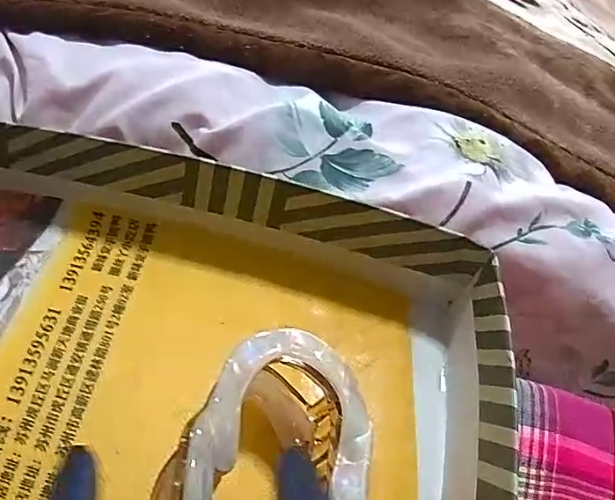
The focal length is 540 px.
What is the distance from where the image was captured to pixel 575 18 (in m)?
0.750

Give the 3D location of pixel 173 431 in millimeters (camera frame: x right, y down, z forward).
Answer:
(-37, 51, 143)

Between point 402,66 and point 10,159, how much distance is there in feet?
1.051

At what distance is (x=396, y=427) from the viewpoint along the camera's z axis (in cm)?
16.4

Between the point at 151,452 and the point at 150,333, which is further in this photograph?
the point at 150,333

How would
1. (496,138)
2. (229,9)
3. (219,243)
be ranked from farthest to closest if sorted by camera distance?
(229,9), (496,138), (219,243)

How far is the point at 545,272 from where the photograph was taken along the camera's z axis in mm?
331

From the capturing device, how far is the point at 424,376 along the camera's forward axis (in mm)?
179

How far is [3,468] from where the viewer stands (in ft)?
0.398

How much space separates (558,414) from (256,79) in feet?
0.932

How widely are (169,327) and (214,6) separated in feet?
1.134

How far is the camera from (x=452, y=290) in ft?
0.618

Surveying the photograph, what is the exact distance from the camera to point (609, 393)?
365 millimetres

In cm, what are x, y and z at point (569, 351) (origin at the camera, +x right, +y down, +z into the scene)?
(19.0, 6.3, 34.9)

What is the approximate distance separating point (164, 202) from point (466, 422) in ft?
0.405

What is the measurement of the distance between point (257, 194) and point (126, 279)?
5.2 cm

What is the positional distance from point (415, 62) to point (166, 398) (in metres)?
0.367

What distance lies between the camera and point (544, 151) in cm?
41.3

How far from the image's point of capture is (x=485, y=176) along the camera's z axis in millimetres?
344

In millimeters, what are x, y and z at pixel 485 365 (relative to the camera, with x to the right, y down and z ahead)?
(57, 34, 161)

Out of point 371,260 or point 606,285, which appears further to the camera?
point 606,285

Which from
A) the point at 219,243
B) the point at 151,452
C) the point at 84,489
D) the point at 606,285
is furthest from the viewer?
the point at 606,285
